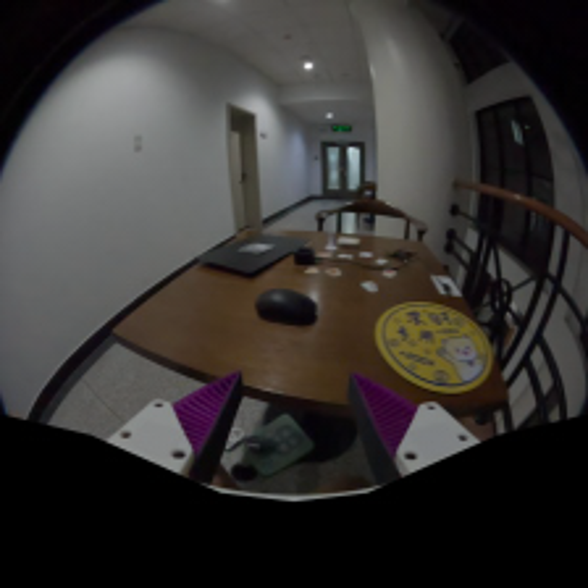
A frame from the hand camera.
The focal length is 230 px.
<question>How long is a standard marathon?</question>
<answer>About 42.2 km</answer>
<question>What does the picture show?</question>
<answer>A gripper faces a wooden table holding a black mouse, a round yellow item with a cartoon on it and various small items, with a hallway behind.</answer>
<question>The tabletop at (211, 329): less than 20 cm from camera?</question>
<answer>No</answer>
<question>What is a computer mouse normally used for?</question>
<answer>Moving a computer's cursor</answer>
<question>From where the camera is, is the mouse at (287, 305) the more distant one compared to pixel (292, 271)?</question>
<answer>No</answer>
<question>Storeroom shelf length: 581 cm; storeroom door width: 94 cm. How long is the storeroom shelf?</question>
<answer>581 cm</answer>
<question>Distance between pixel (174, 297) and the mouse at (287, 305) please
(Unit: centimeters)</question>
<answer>23.7 cm</answer>
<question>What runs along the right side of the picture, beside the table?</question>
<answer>A railing with a wooden handrail</answer>
